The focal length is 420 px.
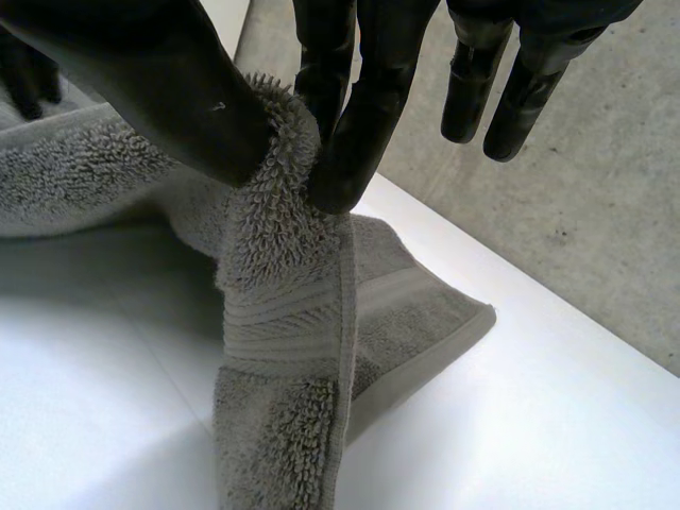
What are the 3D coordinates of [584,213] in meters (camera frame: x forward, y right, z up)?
(0.565, 0.338, 0.052)

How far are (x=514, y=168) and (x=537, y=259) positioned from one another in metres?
0.138

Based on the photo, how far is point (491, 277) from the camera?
558mm

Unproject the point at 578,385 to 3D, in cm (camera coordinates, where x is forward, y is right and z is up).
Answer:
(41.4, 24.2, -13.4)

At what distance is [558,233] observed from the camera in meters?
0.589

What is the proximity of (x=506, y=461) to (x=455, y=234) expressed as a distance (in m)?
0.396

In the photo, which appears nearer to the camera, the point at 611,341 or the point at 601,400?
the point at 601,400

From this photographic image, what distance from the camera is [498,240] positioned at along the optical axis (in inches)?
25.28

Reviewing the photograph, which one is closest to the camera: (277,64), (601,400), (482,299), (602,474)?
(602,474)

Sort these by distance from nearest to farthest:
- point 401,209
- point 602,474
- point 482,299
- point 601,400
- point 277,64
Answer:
point 602,474
point 601,400
point 482,299
point 401,209
point 277,64

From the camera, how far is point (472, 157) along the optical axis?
2.145ft

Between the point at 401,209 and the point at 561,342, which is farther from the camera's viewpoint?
the point at 401,209

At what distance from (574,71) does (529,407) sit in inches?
17.67

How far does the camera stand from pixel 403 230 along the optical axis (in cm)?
57.6

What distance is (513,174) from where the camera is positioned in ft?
2.027

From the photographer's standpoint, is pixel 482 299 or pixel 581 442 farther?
pixel 482 299

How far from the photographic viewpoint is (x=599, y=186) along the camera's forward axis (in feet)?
1.808

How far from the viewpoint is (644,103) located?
20.13 inches

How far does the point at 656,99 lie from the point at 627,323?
284 millimetres

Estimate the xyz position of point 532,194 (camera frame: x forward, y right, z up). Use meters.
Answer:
(0.604, 0.285, 0.082)

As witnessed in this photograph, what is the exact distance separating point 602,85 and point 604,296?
0.912 ft

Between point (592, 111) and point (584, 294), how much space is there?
247 millimetres

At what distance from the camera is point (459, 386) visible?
33.9cm
